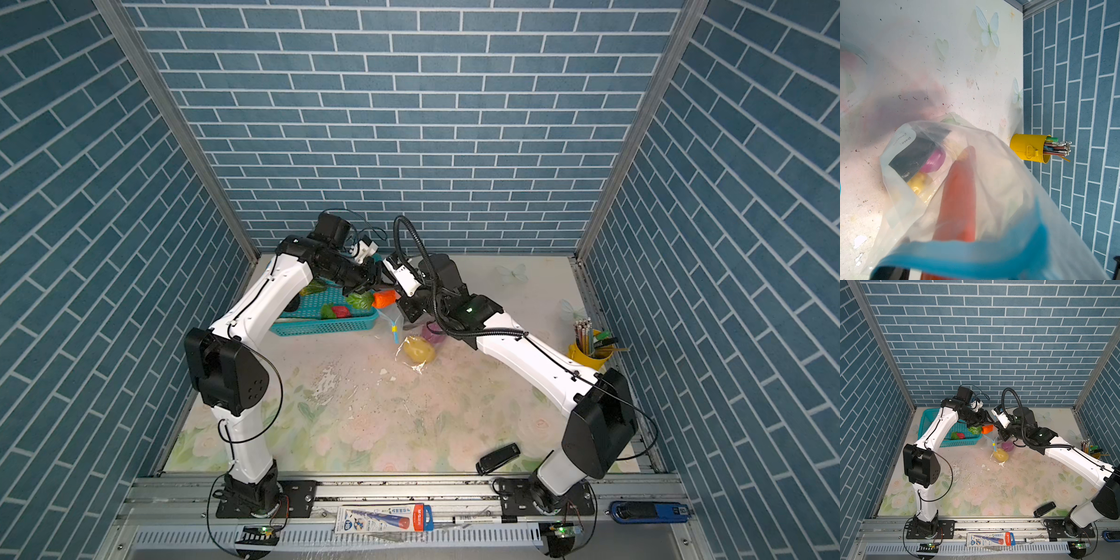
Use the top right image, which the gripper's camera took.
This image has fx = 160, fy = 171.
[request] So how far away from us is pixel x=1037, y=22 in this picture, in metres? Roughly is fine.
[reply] 0.66 metres
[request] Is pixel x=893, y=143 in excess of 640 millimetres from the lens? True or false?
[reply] False
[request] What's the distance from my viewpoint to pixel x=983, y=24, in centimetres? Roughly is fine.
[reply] 45 centimetres
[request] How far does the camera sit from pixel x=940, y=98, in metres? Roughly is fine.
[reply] 0.35 metres
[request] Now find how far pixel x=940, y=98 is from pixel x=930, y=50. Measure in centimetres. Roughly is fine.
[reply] 9 centimetres
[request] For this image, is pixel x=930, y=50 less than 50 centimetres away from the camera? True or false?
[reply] True
